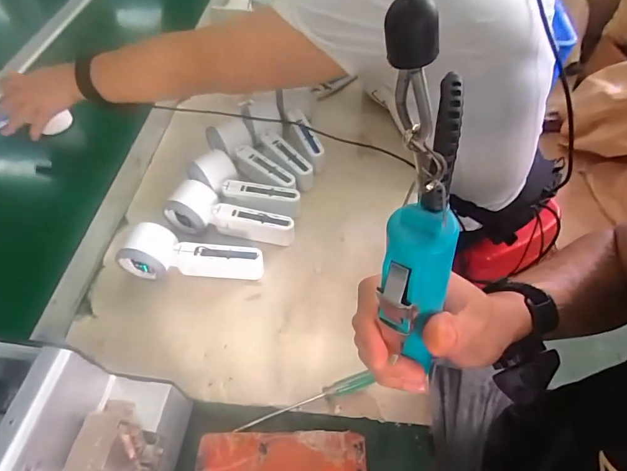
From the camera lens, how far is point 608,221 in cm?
127.2

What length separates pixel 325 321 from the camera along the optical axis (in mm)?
428

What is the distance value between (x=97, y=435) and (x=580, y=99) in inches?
68.47

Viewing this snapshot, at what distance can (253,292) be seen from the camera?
464 mm

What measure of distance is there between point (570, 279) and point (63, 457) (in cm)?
44.2

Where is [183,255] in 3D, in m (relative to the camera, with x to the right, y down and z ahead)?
(-0.151, 0.023, 0.452)

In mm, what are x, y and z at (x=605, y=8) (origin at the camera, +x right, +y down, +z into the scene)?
(1185, -922, 1595)

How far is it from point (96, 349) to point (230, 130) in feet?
1.10

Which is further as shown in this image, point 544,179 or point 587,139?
point 587,139

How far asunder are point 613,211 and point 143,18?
1.62 m

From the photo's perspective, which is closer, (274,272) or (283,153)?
(274,272)

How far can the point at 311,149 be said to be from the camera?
0.55 metres

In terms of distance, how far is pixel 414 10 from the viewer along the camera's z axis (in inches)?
3.74

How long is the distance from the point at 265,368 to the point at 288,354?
0.090 ft

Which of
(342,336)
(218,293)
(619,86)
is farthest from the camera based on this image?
(619,86)

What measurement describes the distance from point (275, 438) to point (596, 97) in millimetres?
1626

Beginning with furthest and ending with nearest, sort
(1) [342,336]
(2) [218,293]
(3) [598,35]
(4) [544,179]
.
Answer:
(3) [598,35], (4) [544,179], (2) [218,293], (1) [342,336]

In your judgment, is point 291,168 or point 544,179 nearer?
point 291,168

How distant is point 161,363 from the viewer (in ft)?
1.39

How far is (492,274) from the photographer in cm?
78.4

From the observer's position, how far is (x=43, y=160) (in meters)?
0.70

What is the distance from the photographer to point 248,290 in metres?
0.47

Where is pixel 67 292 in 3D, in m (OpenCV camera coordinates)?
(-0.295, 0.069, 0.467)
